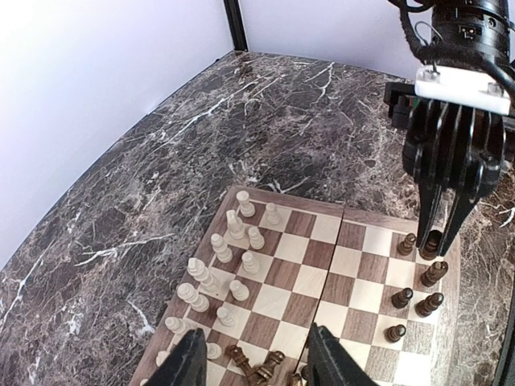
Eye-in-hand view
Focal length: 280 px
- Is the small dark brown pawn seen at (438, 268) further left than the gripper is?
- no
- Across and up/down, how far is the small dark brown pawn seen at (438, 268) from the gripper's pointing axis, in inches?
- The gripper should go 6.5 inches to the right and 2.2 inches down.
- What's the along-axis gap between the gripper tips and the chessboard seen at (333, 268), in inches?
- Looks like 5.7 inches.
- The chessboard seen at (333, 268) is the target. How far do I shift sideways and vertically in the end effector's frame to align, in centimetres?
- In the gripper's frame, pointing the fingers straight at the chessboard seen at (333, 268) calls for a shift of 7.9 centimetres to the right and 8.6 centimetres down.
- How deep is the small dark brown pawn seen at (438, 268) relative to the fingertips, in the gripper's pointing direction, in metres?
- 0.094 metres or so.
